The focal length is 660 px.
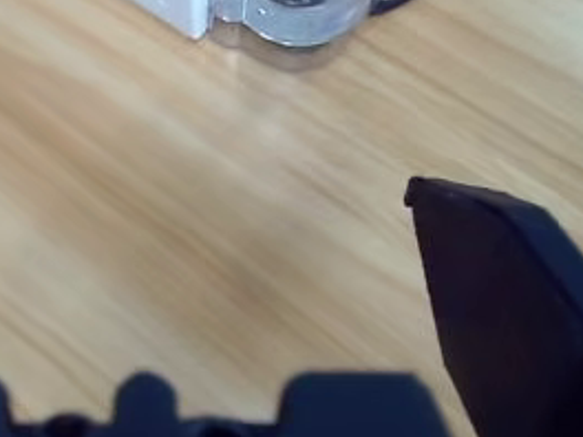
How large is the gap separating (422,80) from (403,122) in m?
0.026

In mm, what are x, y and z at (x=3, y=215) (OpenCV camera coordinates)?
(-147, -2, 317)

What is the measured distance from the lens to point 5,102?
33.4 centimetres

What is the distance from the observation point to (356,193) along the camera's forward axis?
34.1 centimetres

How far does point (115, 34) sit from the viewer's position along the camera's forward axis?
0.352m

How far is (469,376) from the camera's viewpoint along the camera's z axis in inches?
4.12

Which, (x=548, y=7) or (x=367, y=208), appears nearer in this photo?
(x=367, y=208)

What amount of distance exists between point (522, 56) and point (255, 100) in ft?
0.454

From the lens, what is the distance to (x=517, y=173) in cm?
35.3

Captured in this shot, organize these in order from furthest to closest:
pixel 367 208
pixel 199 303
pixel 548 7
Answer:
1. pixel 548 7
2. pixel 367 208
3. pixel 199 303

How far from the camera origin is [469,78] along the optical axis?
365mm

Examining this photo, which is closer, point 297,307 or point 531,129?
point 297,307

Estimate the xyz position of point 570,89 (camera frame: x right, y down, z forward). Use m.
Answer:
(0.138, -0.065, 0.368)

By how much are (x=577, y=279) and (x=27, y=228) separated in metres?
0.283

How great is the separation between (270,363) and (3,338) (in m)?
0.130

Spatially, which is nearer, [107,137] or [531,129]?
[107,137]

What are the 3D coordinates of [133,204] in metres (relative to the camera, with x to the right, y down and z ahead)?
(-0.079, -0.007, 0.327)

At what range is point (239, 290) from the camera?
321 mm

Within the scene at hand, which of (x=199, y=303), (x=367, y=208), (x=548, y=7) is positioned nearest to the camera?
(x=199, y=303)

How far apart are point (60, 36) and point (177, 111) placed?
0.266 feet

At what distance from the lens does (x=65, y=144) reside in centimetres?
33.1

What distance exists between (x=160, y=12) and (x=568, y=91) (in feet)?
0.697

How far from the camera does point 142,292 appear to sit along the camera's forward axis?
315mm
